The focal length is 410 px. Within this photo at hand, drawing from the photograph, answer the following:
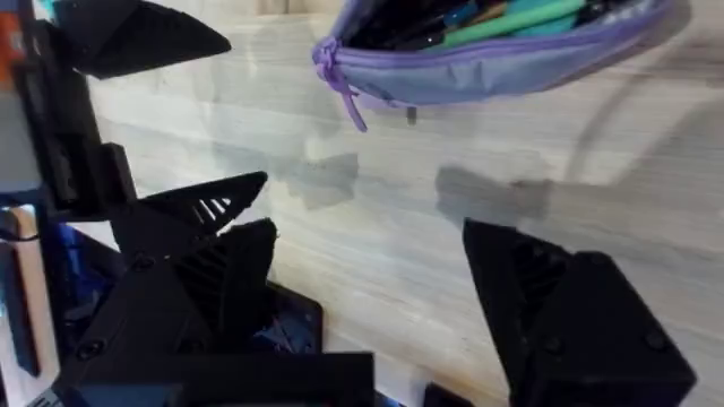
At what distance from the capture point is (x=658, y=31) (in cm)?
23.7

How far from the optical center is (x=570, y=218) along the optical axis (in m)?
0.28

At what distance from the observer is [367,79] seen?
0.25 metres

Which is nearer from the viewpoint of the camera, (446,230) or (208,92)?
(446,230)

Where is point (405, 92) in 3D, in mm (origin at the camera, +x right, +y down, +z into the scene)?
(24, -66, 257)

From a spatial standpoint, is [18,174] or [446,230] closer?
[18,174]

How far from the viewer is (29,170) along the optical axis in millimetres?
239

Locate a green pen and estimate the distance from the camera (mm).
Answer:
[515, 20], 246 mm

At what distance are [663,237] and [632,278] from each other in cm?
3.3

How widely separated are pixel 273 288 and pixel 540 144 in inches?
12.94

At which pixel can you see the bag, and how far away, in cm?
(497, 57), 20.8 cm

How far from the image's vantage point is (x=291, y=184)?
43.1cm

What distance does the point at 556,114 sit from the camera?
27.6 cm

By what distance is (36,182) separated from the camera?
241mm

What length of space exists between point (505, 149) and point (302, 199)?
8.37 inches

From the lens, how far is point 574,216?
28.4cm

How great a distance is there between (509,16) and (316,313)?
0.33m

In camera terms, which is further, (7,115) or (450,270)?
(450,270)

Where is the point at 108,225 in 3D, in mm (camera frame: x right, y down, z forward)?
(-440, 48, 702)
